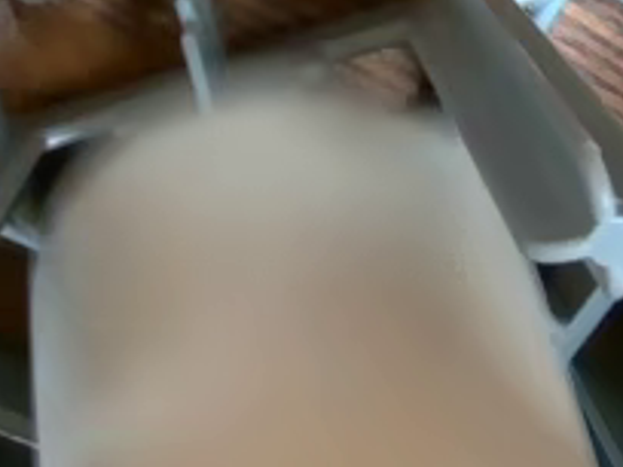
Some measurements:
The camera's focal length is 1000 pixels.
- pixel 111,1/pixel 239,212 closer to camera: Pixel 239,212.
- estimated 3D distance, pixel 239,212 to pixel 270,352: 0.023m.
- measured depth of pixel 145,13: 0.159m.
